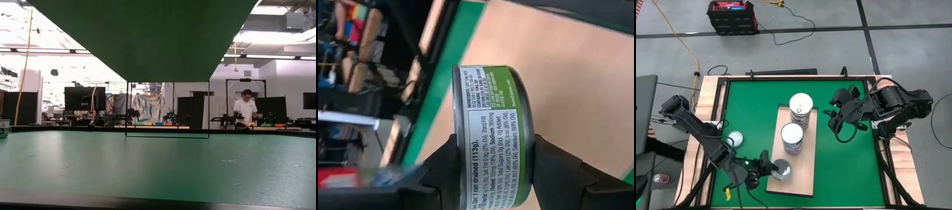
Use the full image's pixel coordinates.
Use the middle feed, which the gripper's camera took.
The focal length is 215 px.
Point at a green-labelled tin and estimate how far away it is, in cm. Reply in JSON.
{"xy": [492, 133], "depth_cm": 9.1}
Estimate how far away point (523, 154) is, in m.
0.09
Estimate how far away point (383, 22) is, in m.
1.68
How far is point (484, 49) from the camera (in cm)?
22.1
